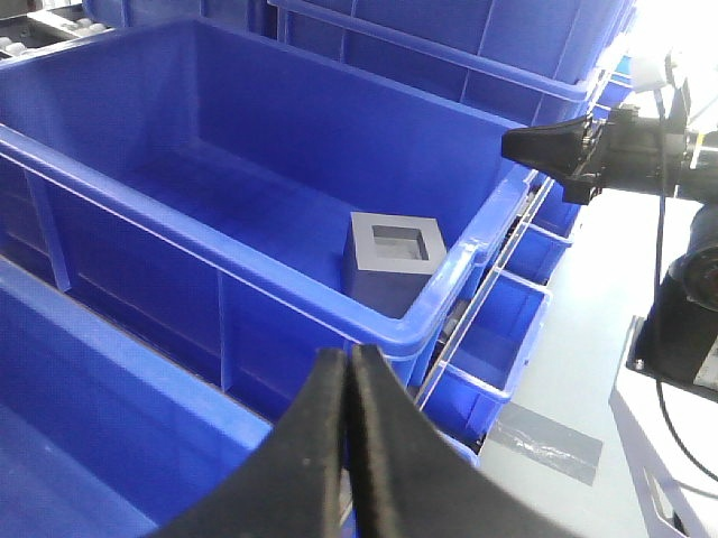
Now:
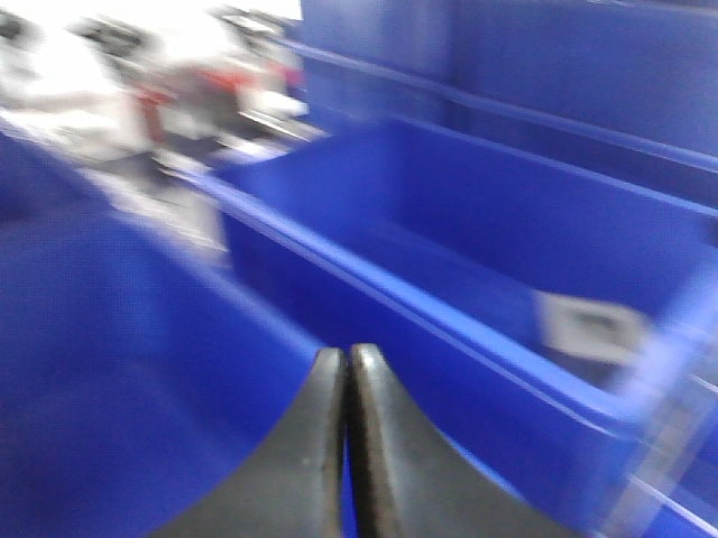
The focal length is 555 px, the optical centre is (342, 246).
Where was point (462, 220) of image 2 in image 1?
[278, 135]
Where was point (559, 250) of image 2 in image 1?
[372, 165]
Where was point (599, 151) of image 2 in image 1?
[410, 60]
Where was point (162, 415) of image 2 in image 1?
out of view
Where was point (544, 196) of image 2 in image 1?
[356, 109]
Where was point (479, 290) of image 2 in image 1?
[296, 211]
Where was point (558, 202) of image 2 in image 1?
[369, 115]
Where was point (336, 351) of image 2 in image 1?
on the gripper
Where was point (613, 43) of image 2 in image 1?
out of view
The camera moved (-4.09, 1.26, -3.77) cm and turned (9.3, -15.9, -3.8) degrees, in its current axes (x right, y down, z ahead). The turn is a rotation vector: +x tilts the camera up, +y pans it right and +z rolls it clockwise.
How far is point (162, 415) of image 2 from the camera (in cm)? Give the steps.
Same point in image 1: out of view, so can't triangulate
Estimated depth ≈ 51.0 cm
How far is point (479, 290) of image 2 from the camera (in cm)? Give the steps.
Same point in image 1: (296, 211)
Lens distortion: small
Without the rotation = (296, 211) rotated by (-9.3, 15.9, 3.8) degrees = (451, 304)
Parallax in x = 451 − 479 = -28 px
Pixels from centre = 451 − 342 = 109 px
Depth = (focal length × move right − pixels from centre × move ahead) / parallax = (555 × (-4.09) − 109 × (-3.77)) / (-28) = (-2269.95 − (-410.93)) / (-28) = -1859.02 / (-28) = 66.4 cm
